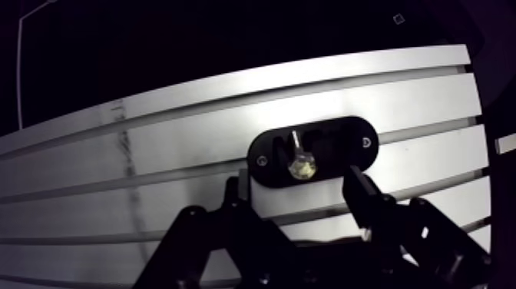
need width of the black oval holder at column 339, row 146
0.045m
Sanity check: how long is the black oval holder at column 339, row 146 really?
0.103m
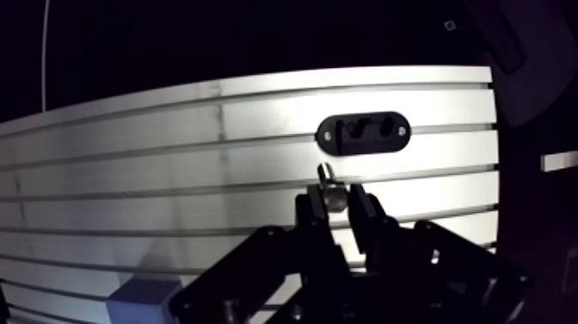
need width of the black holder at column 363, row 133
0.044m
